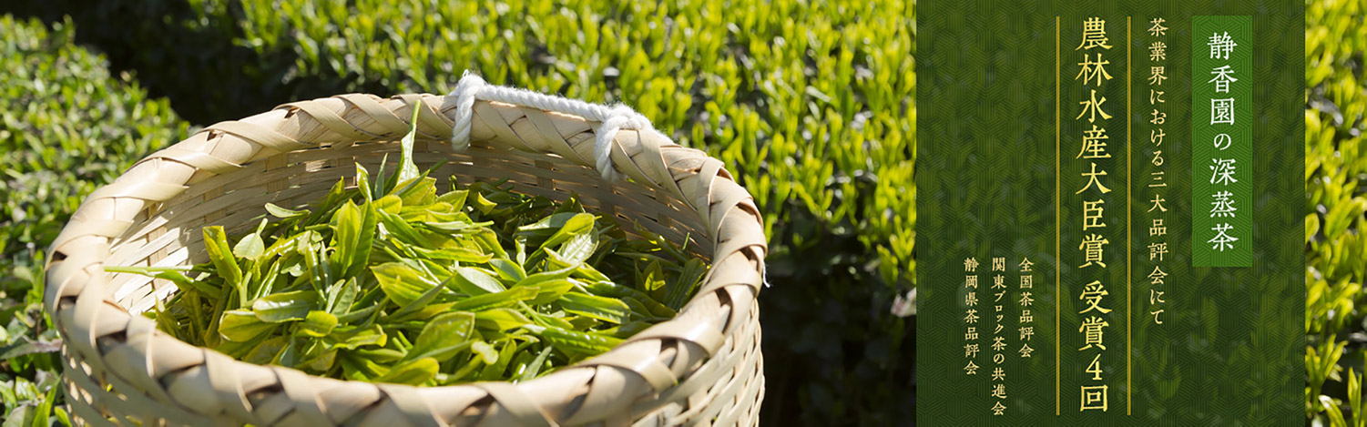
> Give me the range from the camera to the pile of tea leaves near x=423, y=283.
543 millimetres
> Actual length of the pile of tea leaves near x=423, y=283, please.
270 millimetres
